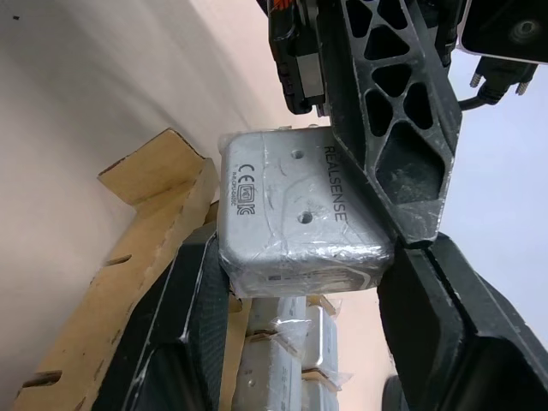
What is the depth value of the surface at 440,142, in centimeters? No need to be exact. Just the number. 7
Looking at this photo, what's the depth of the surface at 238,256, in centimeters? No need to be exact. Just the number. 8
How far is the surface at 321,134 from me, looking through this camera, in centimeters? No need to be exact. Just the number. 9
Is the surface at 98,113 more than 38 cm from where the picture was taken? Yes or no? no
